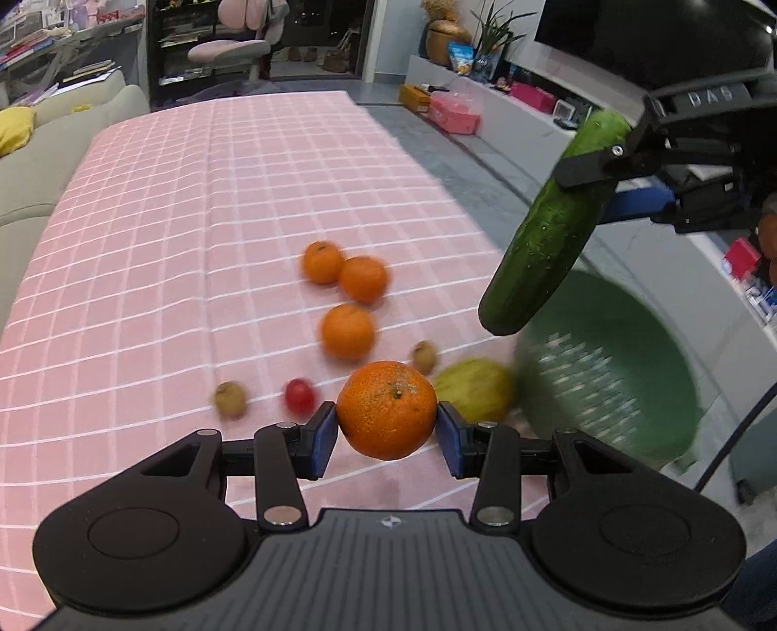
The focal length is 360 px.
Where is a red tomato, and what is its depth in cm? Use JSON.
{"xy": [300, 397], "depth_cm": 24.1}
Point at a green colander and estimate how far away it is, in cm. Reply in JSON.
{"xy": [600, 367], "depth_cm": 33.3}
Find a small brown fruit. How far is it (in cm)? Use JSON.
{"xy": [230, 399], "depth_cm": 23.2}
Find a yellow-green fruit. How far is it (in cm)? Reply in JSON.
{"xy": [479, 386], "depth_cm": 22.9}
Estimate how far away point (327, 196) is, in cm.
45.0
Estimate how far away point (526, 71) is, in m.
1.713
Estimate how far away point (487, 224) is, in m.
1.235
